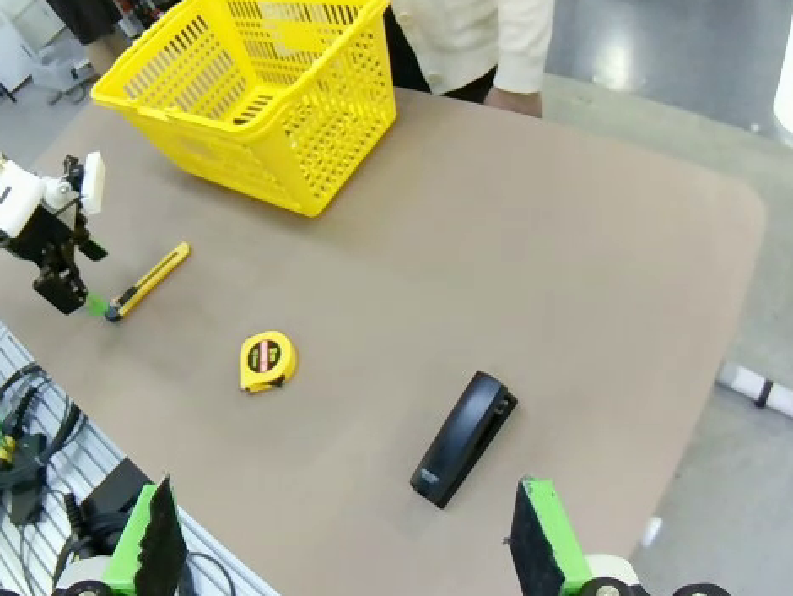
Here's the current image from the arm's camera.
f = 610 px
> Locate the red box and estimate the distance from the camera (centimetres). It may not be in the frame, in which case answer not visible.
not visible
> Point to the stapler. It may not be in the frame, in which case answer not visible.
(463, 438)
